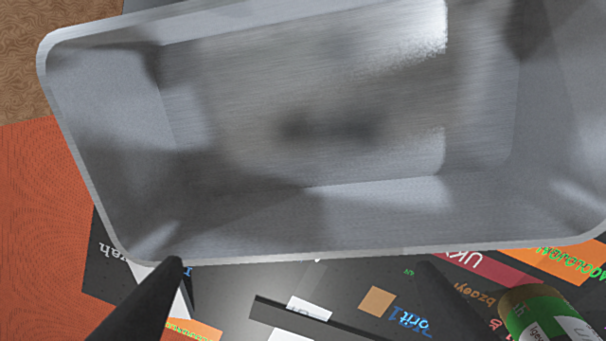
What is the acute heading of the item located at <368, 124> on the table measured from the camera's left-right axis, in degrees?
9°
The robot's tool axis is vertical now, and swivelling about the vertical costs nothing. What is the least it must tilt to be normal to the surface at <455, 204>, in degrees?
90°
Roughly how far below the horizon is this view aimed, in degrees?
67°
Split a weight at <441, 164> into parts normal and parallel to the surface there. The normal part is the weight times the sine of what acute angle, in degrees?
90°
